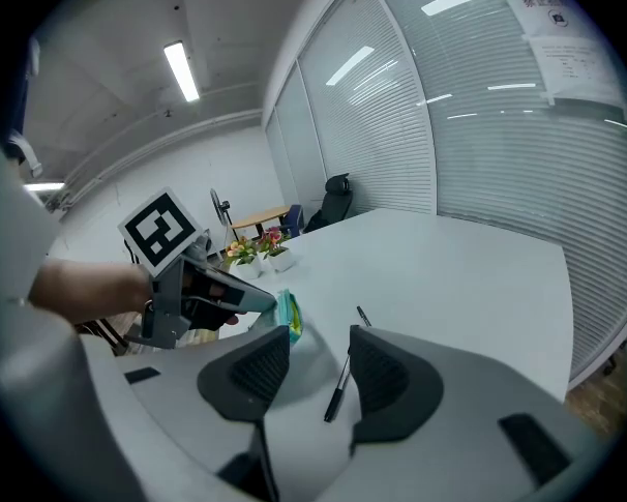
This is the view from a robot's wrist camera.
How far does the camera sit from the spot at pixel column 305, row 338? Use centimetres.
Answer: 27.9 cm
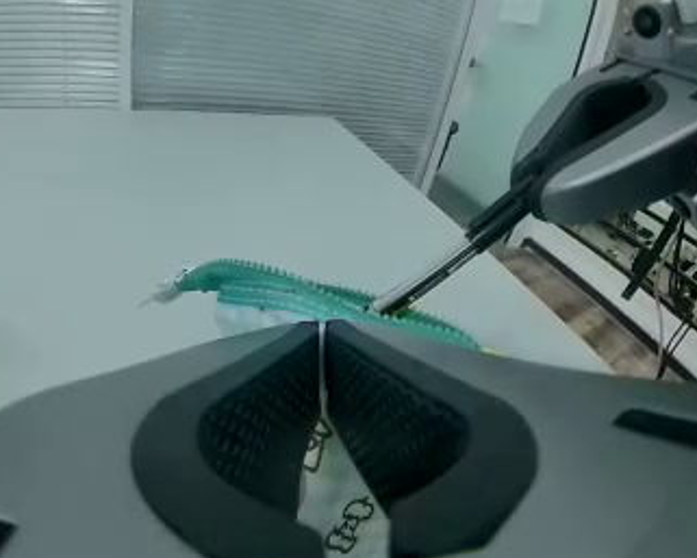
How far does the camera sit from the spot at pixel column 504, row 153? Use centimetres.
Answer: 198.3 cm
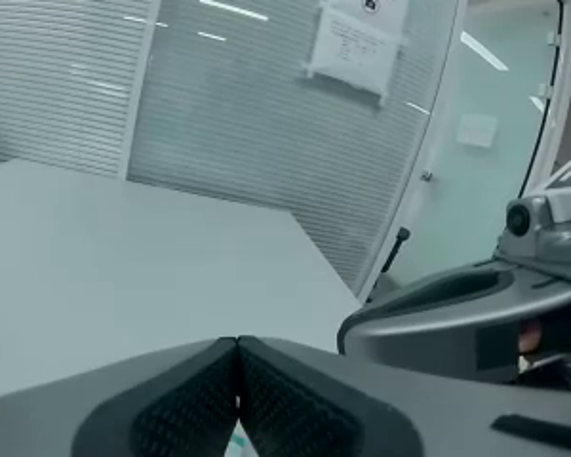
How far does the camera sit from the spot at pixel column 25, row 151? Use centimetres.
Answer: 70.4 cm
